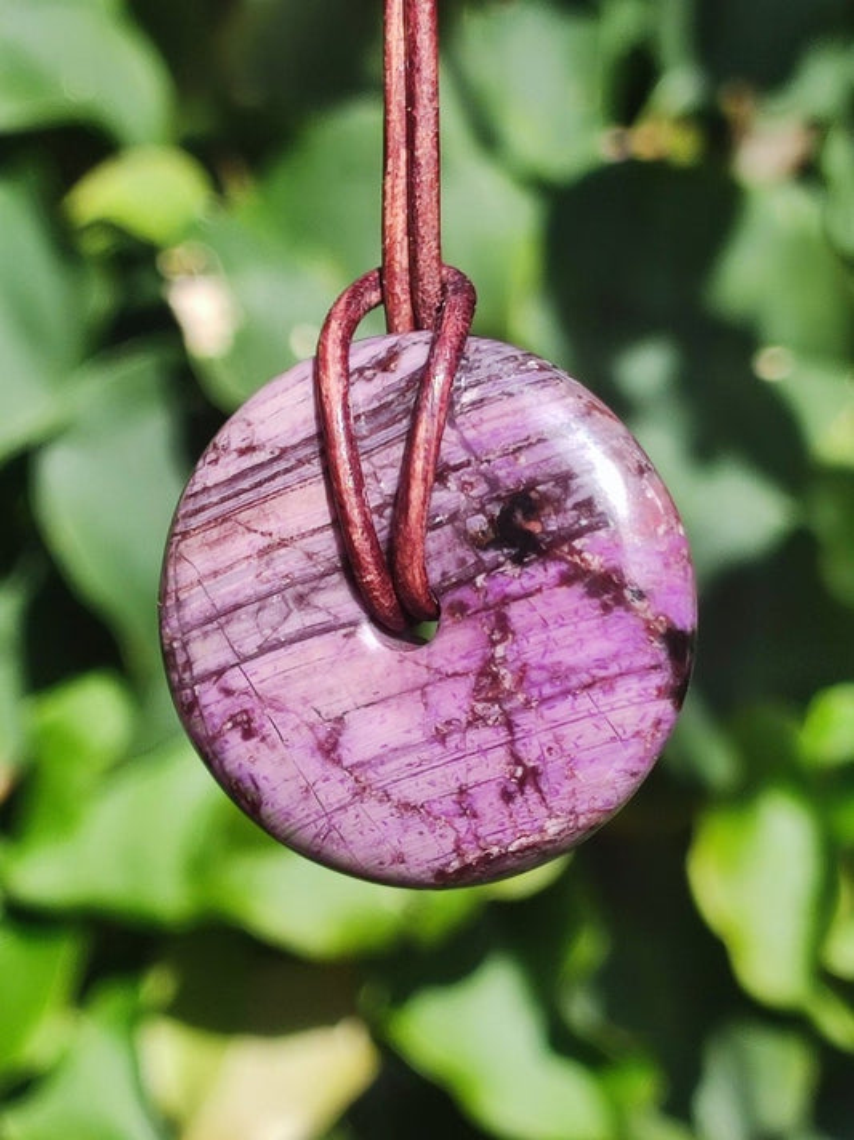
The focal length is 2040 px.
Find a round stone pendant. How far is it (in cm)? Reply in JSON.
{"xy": [497, 650], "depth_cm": 15.8}
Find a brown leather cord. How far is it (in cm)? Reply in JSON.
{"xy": [427, 449], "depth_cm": 15.6}
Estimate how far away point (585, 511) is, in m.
0.159
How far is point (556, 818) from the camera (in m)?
0.160
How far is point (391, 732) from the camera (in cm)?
15.9
